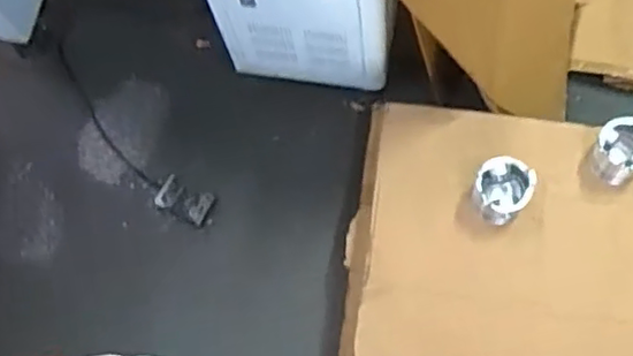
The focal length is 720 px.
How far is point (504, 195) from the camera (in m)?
1.195
